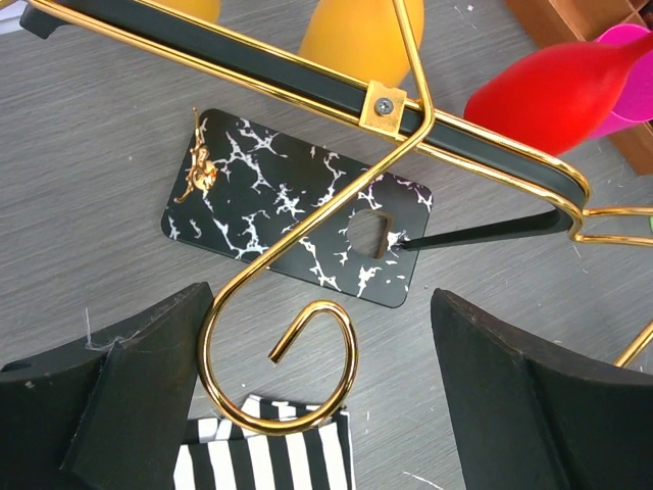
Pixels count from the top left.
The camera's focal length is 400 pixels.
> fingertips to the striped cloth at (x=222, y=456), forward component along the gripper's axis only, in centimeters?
0.6
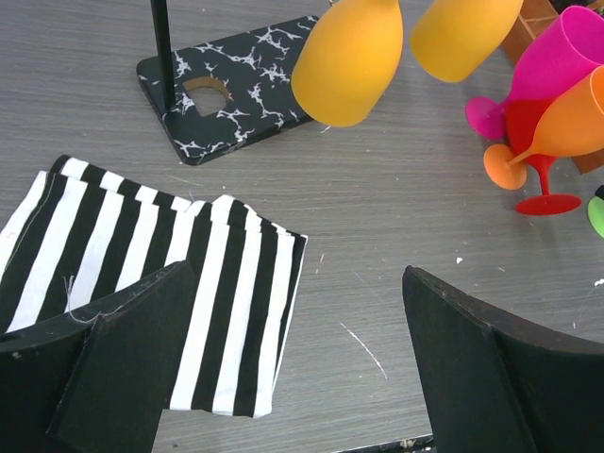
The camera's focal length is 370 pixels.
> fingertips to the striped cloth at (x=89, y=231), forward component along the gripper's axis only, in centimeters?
14.5
